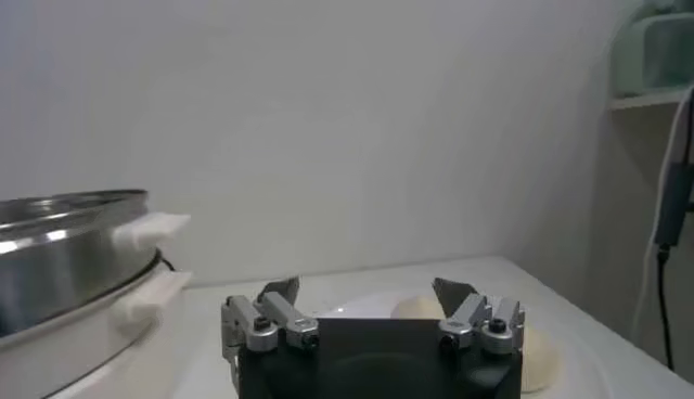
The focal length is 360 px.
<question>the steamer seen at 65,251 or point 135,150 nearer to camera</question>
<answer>the steamer seen at 65,251</answer>
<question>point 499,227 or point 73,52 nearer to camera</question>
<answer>point 73,52</answer>
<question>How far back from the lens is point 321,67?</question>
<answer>60.6 centimetres</answer>
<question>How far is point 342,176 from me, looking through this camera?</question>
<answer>64.9 centimetres</answer>
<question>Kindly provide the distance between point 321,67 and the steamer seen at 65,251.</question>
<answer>46.7 centimetres</answer>
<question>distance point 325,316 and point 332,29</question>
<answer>46.3 centimetres</answer>
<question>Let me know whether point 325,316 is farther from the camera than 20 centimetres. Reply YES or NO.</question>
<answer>YES</answer>
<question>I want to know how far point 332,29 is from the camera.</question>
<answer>59.4 centimetres</answer>
